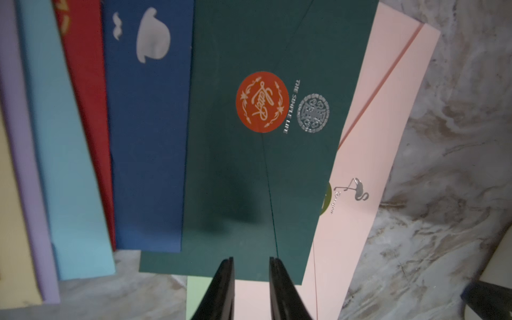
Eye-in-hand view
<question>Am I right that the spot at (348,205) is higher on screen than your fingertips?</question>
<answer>Yes.</answer>
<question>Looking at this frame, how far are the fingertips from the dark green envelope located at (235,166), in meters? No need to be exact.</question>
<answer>I'd put it at 0.05m.</answer>
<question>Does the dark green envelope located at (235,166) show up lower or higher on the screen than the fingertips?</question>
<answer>The dark green envelope located at (235,166) is higher in the frame.</answer>
